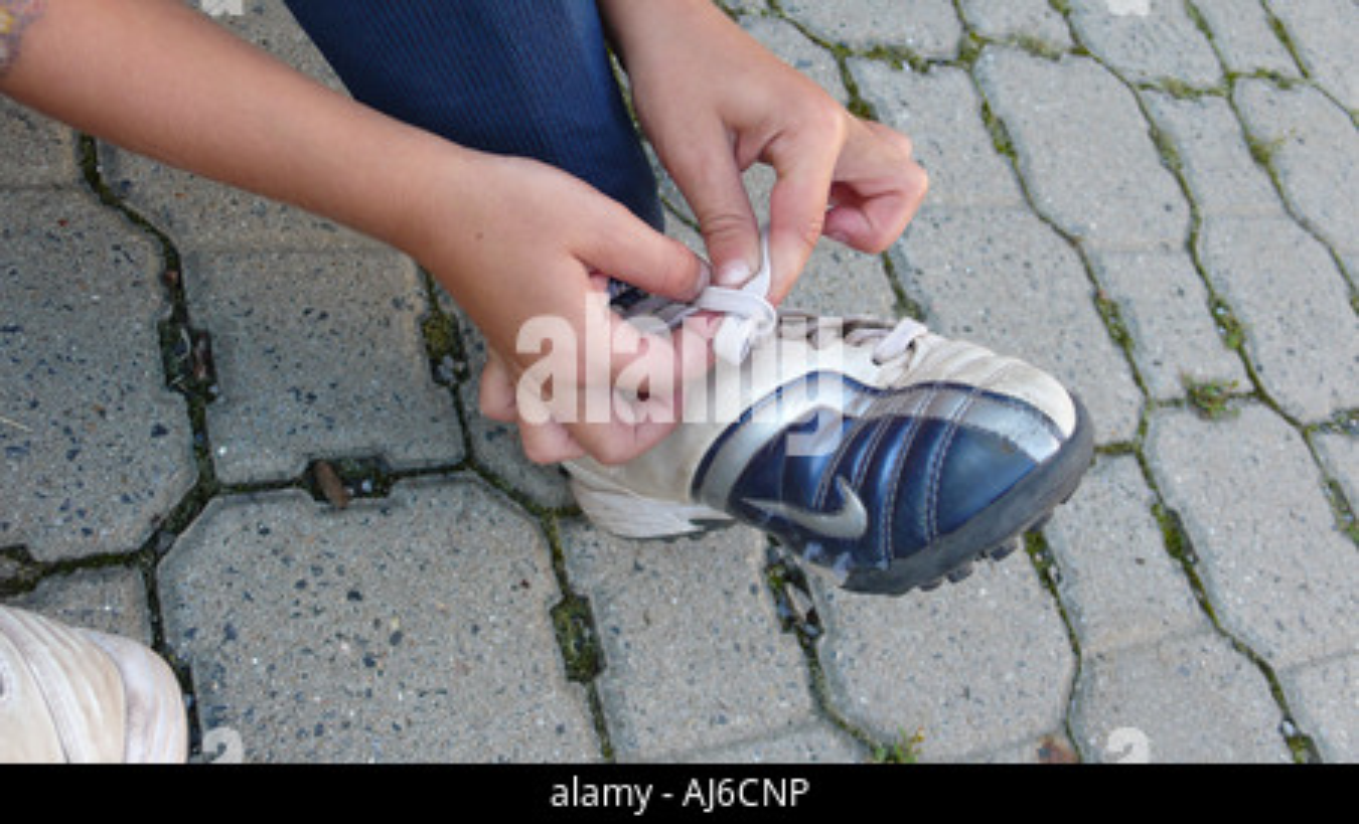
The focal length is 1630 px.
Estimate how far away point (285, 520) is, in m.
0.721
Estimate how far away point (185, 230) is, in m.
0.771
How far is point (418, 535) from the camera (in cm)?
73.3
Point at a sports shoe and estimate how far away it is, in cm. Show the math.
Pixel: (847, 448)
Edge pixels: (569, 466), (1088, 460)
Size in pixels = √((1088 - 569)² + (466 - 460)²) = 519 px
True size ≈ 21.0 cm
Depth = focal length · true size / size in pixels = 1630 · 21.0 / 519 = 66.0 cm
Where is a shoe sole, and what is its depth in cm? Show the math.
Pixel: (898, 571)
Edge pixels: (596, 523), (1073, 493)
Size in pixels = √((1073 - 596)² + (523 - 493)²) = 478 px
True size ≈ 18.7 cm
Depth = focal length · true size / size in pixels = 1630 · 18.7 / 478 = 63.8 cm
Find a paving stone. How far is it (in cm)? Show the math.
Pixel: (375, 629)
Edge pixels: (161, 593), (581, 689)
Size in pixels = √((581 - 161)² + (689 - 593)²) = 431 px
True size ≈ 18.8 cm
Depth = focal length · true size / size in pixels = 1630 · 18.8 / 431 = 71.1 cm
